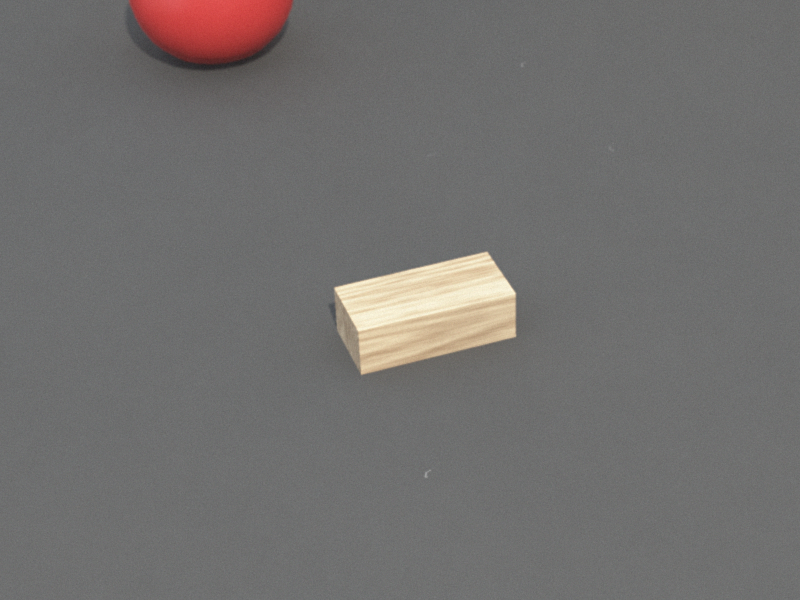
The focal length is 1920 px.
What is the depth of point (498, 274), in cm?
59.5
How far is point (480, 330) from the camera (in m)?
0.590
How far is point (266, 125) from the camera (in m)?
0.704
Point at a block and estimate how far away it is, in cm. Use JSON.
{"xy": [425, 312], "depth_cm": 58.1}
